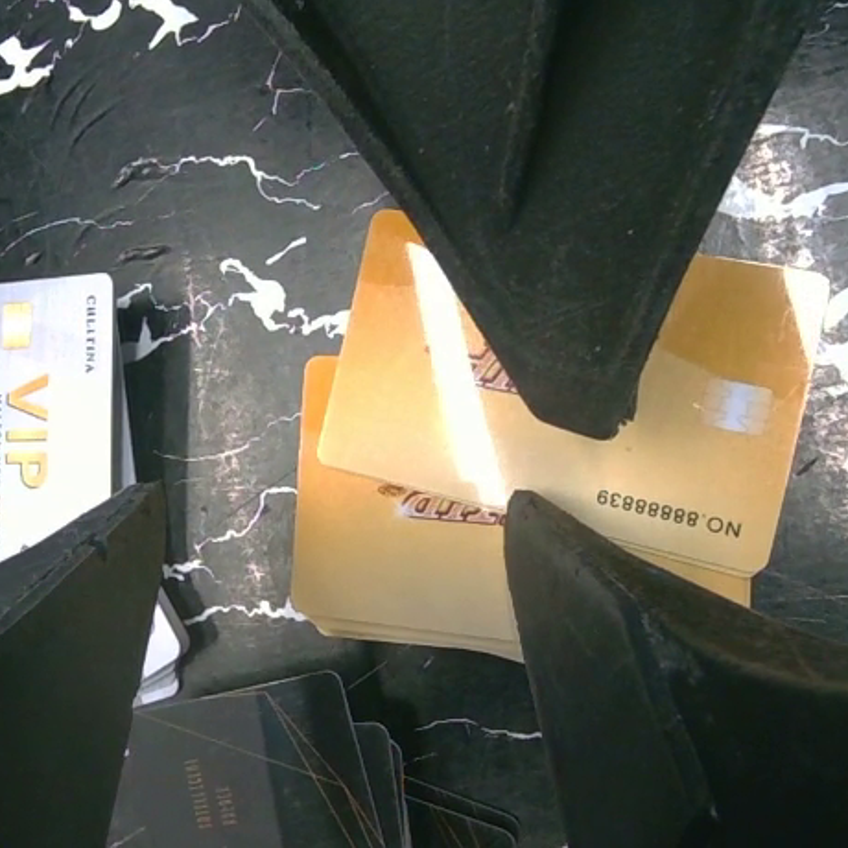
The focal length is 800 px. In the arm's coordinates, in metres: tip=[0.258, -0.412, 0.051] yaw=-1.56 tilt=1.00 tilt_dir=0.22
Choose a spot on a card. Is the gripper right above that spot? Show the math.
Card: pixel (23, 459)
Spot straight below the gripper: (353, 506)
Offset right in the picture ~ -0.082 m
Offset up in the picture ~ 0.010 m
Picture right, in the arm's axes = (cos(yaw), sin(yaw)) = (cos(-1.56), sin(-1.56)) = (0.011, -1.000)
Picture up, in the arm's axes = (-sin(yaw), cos(yaw)) = (1.000, 0.011)
Move = offset right * picture right + offset up * picture up = -0.082 * (0.011, -1.000) + 0.010 * (1.000, 0.011) = (0.009, 0.082) m
Goal = tip + move = (0.258, -0.412) + (0.009, 0.082) = (0.267, -0.330) m
Length of the move = sqrt(0.009**2 + 0.082**2) = 0.082 m
Lined up (within 0.02 m)? 0.082 >= 0.02, so no
